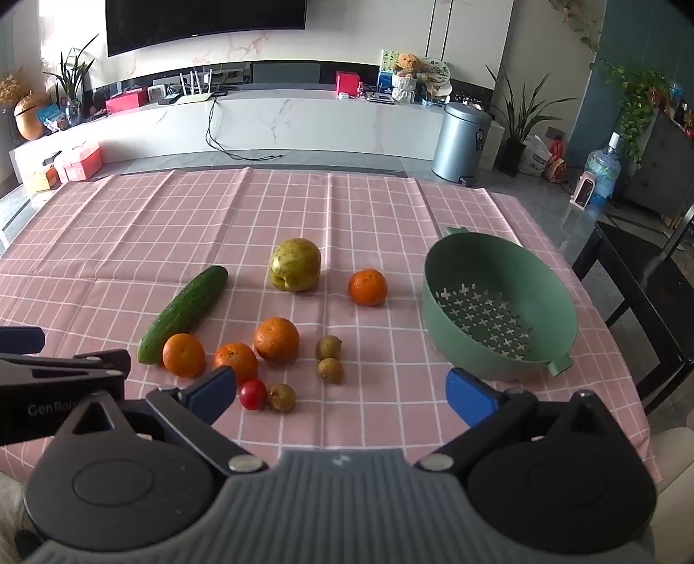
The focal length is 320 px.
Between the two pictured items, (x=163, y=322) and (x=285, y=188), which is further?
(x=285, y=188)

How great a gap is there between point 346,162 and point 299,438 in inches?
61.73

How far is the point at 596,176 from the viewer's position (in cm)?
169.0

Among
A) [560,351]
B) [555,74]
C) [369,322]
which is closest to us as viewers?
[560,351]

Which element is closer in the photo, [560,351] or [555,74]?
[560,351]

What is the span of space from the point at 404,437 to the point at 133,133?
2.048 metres

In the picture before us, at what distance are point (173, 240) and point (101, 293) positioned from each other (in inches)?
5.61

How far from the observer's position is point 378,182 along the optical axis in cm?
63.1

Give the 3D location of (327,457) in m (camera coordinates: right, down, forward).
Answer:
(-0.003, 0.032, 0.058)

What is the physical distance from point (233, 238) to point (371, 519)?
475 millimetres

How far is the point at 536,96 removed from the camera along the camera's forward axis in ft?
5.211

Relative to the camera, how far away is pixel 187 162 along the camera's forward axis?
5.048ft

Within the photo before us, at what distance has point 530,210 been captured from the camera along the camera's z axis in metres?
1.537

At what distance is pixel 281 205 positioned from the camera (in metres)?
0.541

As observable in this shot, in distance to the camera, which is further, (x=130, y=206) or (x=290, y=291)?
(x=130, y=206)

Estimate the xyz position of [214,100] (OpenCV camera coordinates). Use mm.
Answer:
(-686, -1035, 1438)

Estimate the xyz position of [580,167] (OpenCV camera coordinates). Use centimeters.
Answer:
(194.4, -102.2, 198.6)

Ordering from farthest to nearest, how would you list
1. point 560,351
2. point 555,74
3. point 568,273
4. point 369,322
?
point 555,74 → point 568,273 → point 369,322 → point 560,351

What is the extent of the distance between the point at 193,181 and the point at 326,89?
1468 millimetres

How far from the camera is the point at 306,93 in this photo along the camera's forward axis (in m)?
1.578

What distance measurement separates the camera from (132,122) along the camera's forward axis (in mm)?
1410

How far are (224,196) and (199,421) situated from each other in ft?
1.821

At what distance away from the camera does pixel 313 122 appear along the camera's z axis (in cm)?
157.8
